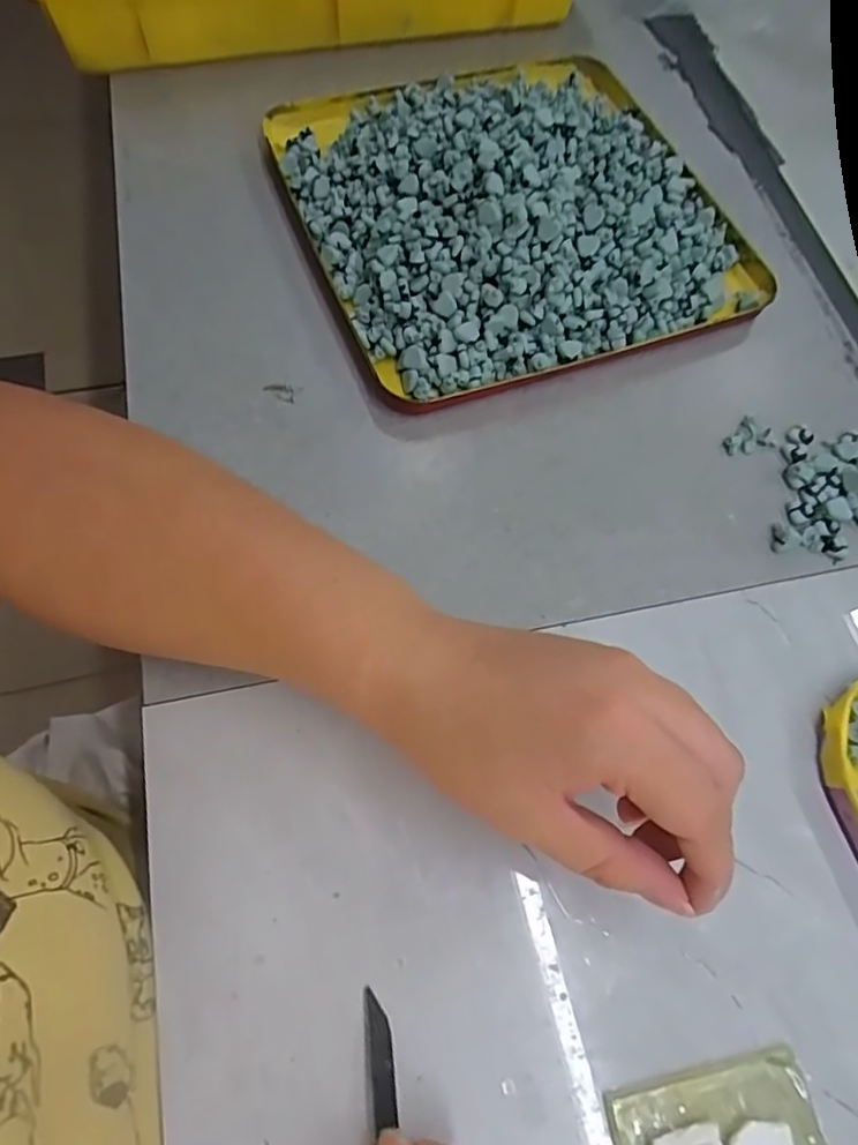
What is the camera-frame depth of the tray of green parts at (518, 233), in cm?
37.3
